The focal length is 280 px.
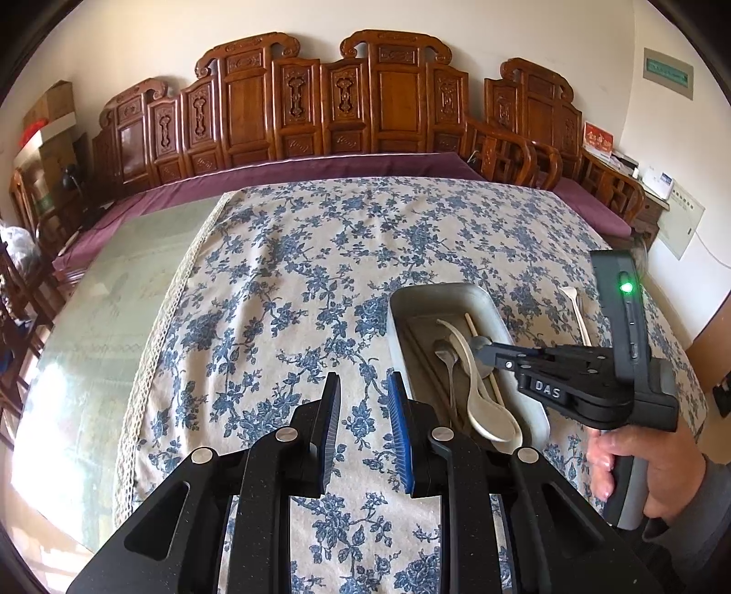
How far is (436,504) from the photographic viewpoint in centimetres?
20.4

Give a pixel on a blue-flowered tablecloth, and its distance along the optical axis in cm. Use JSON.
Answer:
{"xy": [293, 274], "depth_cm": 40.5}

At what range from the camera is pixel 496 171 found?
925 mm

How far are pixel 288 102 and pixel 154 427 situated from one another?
1.312 m

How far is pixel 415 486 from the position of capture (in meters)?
0.062

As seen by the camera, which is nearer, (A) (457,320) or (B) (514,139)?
(A) (457,320)

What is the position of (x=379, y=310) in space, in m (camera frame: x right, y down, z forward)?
(0.018, -0.001, 0.360)

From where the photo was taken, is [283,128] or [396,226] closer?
[396,226]

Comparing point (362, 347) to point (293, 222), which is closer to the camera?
point (362, 347)

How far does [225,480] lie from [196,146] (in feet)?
4.930

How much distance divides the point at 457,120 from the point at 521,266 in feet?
3.534

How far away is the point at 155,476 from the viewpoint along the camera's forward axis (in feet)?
0.647

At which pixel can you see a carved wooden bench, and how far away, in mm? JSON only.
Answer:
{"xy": [320, 105], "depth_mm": 1006}

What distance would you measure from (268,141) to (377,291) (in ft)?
3.683

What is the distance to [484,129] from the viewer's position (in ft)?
3.001

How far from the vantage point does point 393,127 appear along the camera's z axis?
3.588ft

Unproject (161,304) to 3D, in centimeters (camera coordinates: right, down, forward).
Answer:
(-32.5, -1.1, 36.4)

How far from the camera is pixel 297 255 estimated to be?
17.27 inches

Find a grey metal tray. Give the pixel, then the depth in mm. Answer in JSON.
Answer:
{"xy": [462, 293], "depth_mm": 325}

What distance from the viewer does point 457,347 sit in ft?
1.005
